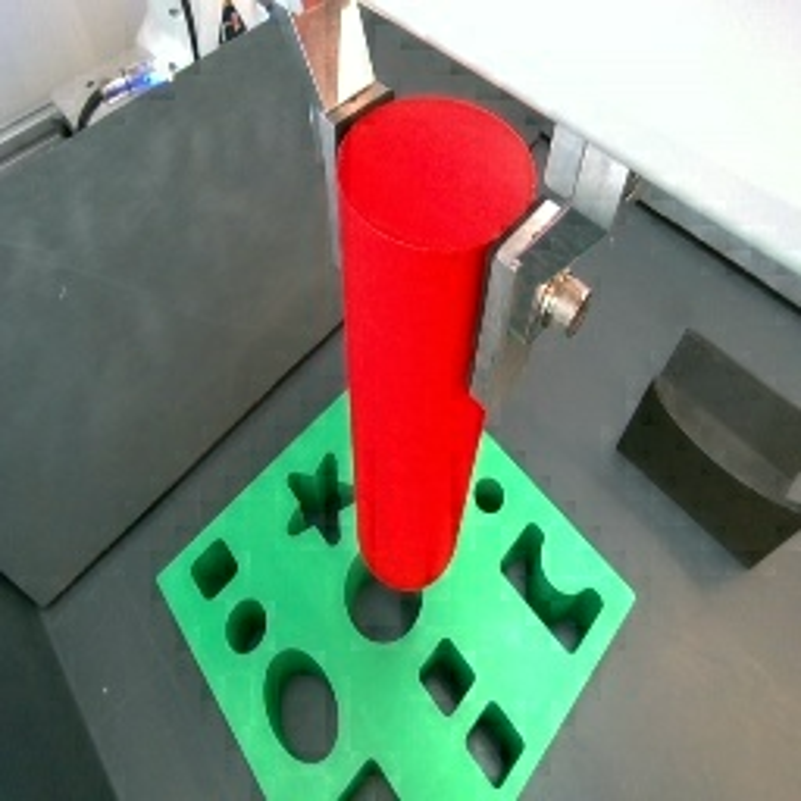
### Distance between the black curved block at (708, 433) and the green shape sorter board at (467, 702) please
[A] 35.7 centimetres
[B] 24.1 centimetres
B

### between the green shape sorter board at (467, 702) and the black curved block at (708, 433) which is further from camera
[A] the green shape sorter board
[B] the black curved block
B

